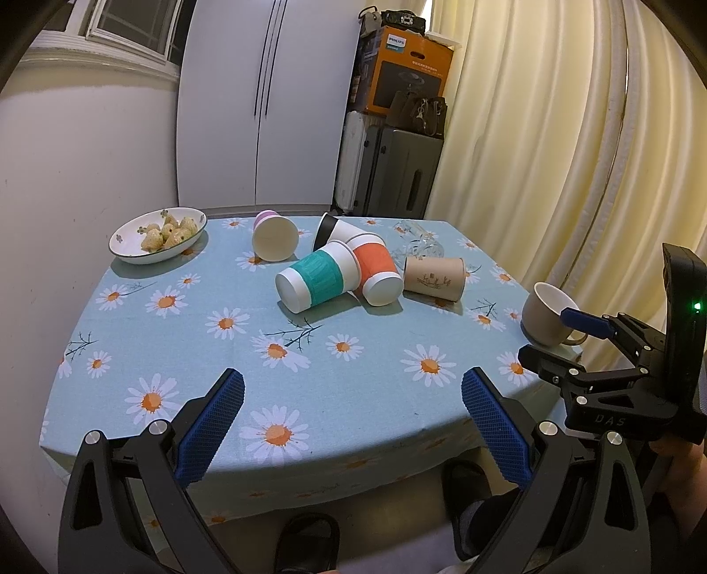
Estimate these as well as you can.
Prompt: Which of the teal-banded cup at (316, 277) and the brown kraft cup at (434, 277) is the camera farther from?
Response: brown kraft cup

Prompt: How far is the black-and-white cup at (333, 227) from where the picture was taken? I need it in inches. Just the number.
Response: 16.4

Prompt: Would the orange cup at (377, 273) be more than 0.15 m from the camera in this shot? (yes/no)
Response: Yes

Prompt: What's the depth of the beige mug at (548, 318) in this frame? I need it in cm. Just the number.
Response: 32.9

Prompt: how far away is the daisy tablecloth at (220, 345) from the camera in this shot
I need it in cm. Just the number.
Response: 27.8

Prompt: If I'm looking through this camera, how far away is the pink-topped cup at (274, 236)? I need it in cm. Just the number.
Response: 40.7

